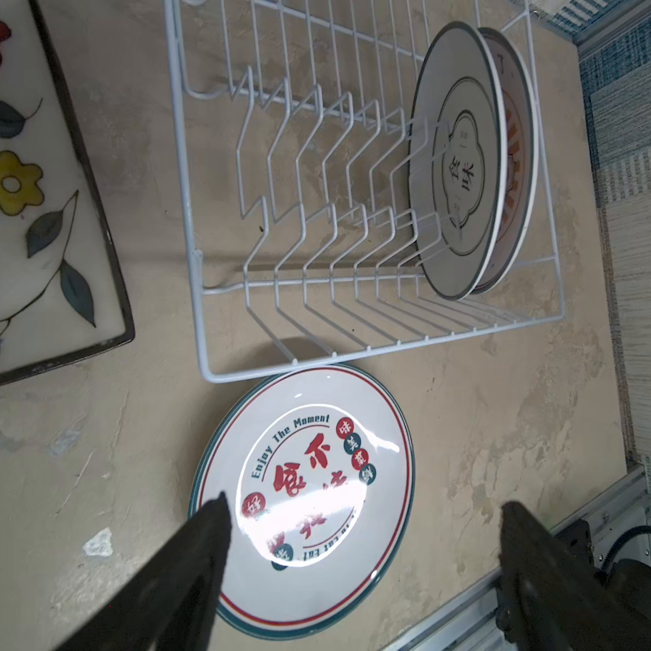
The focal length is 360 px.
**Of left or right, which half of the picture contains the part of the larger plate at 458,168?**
right

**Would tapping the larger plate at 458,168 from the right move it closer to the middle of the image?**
yes

